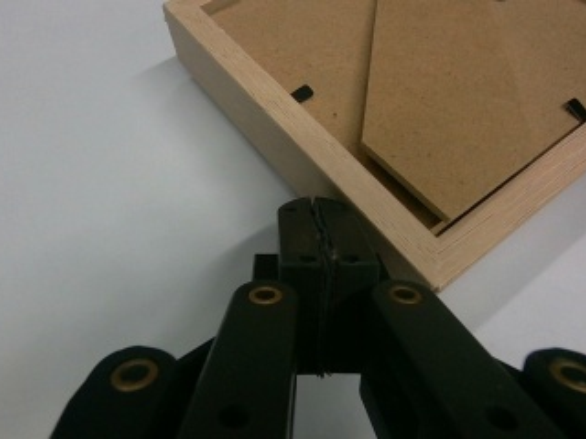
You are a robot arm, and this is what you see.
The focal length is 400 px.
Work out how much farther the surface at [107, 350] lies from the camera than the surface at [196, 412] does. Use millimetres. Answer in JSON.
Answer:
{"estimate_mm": 60}
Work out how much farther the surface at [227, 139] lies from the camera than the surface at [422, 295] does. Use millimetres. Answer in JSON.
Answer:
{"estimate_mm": 70}
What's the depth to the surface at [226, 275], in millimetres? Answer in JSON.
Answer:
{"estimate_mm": 118}
